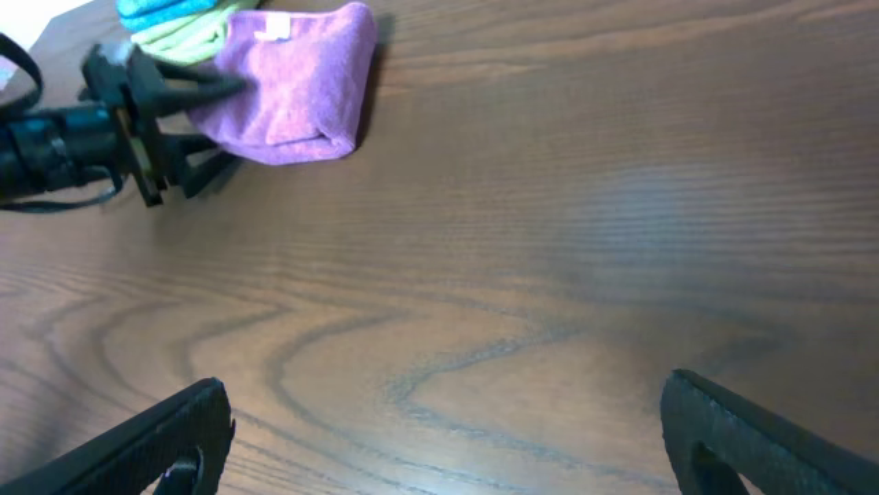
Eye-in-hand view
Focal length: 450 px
planar fingertip move to the cloth at (284,123) (cm): left: 11.4, up: 1.6
end effector advance needed to reach the cloth at (284,123) (cm): 26.7
